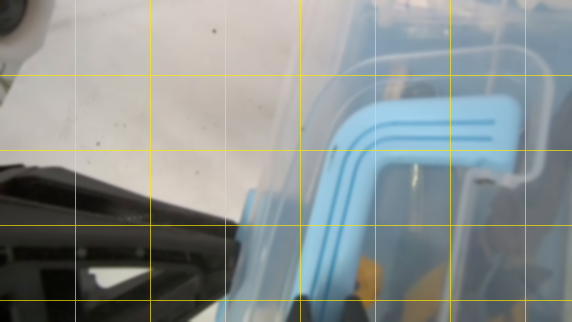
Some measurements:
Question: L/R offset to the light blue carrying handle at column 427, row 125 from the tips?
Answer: Right by 3.2 cm.

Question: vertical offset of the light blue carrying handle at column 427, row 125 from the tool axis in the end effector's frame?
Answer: Up by 4.4 cm.

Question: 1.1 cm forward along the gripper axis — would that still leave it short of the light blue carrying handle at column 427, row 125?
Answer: Yes.

